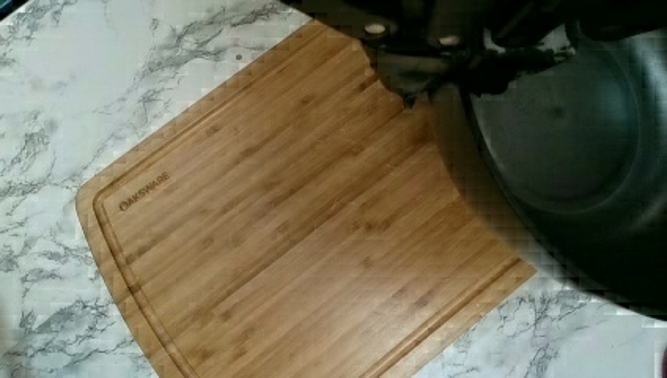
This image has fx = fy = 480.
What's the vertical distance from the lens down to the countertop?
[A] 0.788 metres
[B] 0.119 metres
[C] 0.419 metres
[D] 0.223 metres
C
